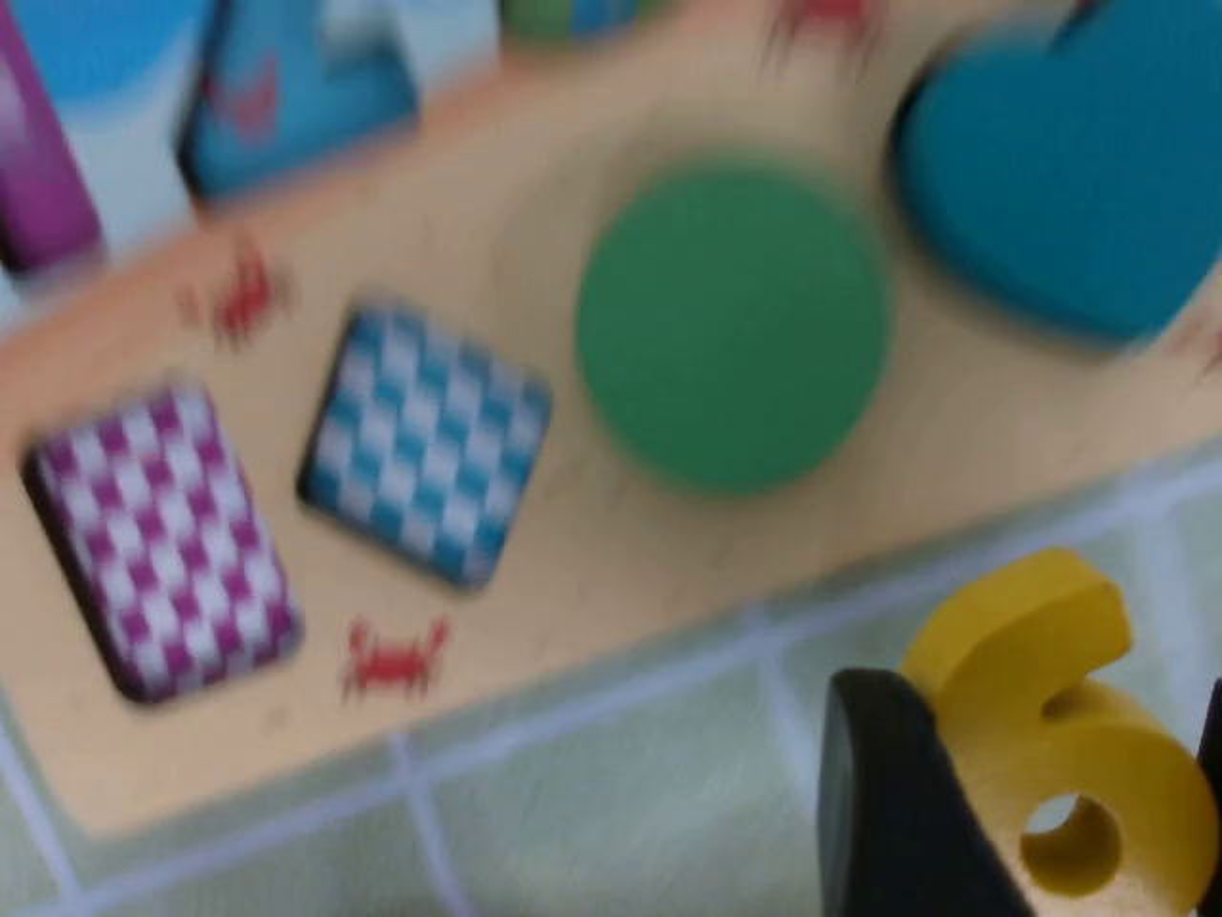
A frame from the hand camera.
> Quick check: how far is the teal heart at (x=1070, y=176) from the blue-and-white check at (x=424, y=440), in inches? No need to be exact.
Estimated: 3 inches.
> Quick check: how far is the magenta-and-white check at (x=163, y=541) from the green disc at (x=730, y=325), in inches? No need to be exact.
Estimated: 3 inches.
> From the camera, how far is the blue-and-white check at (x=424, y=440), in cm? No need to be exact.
The depth is 13 centimetres.
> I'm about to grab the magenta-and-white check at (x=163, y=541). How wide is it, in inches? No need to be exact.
Just about 1 inch.
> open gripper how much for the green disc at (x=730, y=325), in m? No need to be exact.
I'd put it at 0.03 metres.
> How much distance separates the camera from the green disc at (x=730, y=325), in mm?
Looks like 122 millimetres.
